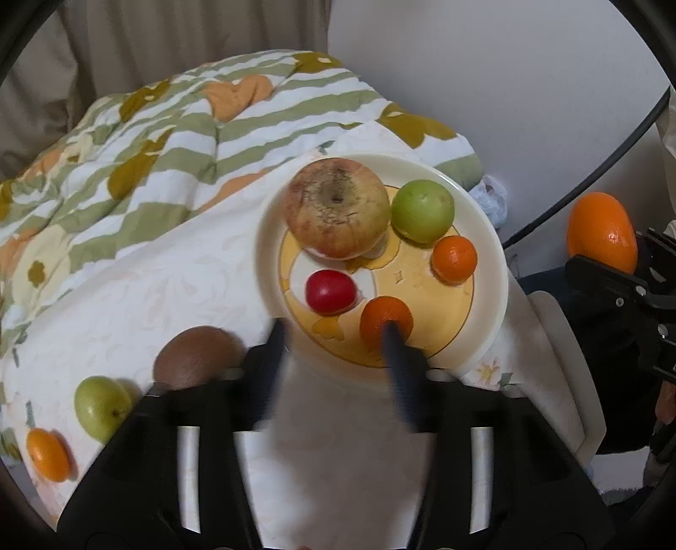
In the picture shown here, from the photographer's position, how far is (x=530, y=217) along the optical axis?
571 millimetres

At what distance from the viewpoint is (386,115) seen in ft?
1.785

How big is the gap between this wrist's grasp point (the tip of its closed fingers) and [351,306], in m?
0.056

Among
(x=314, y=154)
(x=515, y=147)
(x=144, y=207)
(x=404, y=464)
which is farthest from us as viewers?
(x=515, y=147)

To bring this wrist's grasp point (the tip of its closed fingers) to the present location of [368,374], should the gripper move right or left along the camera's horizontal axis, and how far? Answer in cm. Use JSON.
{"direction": "right", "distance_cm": 2.0}

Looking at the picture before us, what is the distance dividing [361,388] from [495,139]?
0.721 metres

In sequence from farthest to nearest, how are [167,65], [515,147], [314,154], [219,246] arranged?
[167,65] → [515,147] → [314,154] → [219,246]

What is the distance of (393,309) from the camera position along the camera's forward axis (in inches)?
5.74

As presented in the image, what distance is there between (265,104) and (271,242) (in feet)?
1.990

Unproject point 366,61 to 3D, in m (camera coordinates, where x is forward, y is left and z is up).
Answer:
(0.806, -0.119, 0.781)

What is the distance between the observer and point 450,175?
43.2 cm

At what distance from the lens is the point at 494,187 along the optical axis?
616mm

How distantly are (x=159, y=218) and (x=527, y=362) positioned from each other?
0.524 m

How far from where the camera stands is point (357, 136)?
0.273 m

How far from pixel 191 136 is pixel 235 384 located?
22.64 inches

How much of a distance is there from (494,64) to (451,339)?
68.4 centimetres

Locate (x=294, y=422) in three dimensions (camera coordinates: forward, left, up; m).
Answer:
(0.150, 0.029, -0.111)

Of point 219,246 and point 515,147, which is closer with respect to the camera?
point 219,246

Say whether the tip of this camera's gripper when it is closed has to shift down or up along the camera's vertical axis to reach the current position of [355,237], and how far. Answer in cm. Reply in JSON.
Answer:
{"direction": "up", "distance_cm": 4.8}

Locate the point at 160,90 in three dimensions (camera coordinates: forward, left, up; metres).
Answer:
(0.640, 0.646, 0.618)

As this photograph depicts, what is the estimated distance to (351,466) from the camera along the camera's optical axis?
0.138 metres

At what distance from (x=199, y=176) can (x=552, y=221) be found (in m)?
0.849

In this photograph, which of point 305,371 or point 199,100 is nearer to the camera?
point 305,371

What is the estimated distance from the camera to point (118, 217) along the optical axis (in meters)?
0.411

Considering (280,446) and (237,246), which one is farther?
(237,246)

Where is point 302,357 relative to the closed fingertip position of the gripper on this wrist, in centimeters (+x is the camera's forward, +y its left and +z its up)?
(1.0, 1.9, -2.2)

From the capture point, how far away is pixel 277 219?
0.195 m
